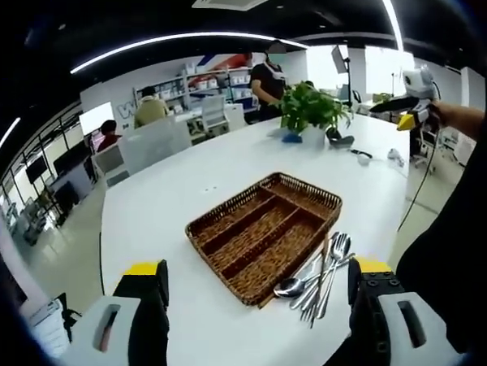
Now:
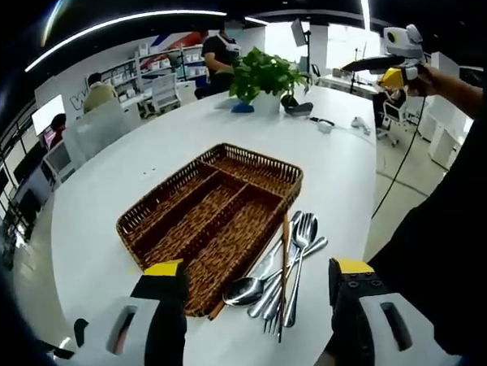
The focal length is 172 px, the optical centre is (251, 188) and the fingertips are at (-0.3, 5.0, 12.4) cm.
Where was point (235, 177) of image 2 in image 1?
[290, 201]
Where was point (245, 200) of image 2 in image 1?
[296, 220]
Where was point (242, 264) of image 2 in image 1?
[290, 268]
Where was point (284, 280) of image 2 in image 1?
[320, 282]
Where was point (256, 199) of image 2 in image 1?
[304, 220]
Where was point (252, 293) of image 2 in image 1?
[296, 289]
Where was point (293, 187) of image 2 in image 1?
[334, 212]
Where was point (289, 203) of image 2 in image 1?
[330, 225]
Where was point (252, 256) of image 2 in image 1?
[298, 263]
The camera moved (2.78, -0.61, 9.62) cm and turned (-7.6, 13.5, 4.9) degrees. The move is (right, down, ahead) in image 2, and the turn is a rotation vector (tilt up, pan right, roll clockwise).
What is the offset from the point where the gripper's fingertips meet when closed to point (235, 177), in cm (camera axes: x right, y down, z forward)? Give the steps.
Same point in image 1: (290, 201)
Lens distortion: small
Corrected for the turn = (290, 201) rotated by (7.6, -13.5, -4.9) degrees = (249, 176)
Disparity in x = 249 - 235 = 14 px
Pixels from centre = 249 - 251 = -2 px
Depth = (focal length * move right - pixels from centre * move ahead) / disparity = (172 * 2.78 - (-2) * 9.62) / 14 = (478.16 - (-19.24)) / 14 = 497.4 / 14 = 35.5 cm
Right of the camera = (x - centre x) * depth / focal length = (235 - 251) * 35.5 / 172 = -3.3 cm
Down from the camera = (y - centre y) * depth / focal length = (177 - 188) * 35.5 / 172 = -2.3 cm
From the fingertips = (right, down, depth) - fingertips = (-3.3, -2.3, 35.5) - (-0.3, 5.0, 12.4) = (-3.0, -7.3, 23.1) cm
Between the fingers? no
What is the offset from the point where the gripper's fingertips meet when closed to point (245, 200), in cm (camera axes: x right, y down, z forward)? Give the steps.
Same point in image 1: (296, 220)
Lens distortion: too large to triangulate
Depth: about 35.3 cm
Right of the camera = (x - centre x) * depth / focal length = (245 - 251) * 35.3 / 172 = -1.2 cm
Down from the camera = (y - centre y) * depth / focal length = (200 - 188) * 35.3 / 172 = 2.5 cm
From the fingertips = (right, down, depth) - fingertips = (-1.2, 2.5, 35.3) - (-0.3, 5.0, 12.4) = (-0.9, -2.5, 22.9) cm
Between the fingers? no
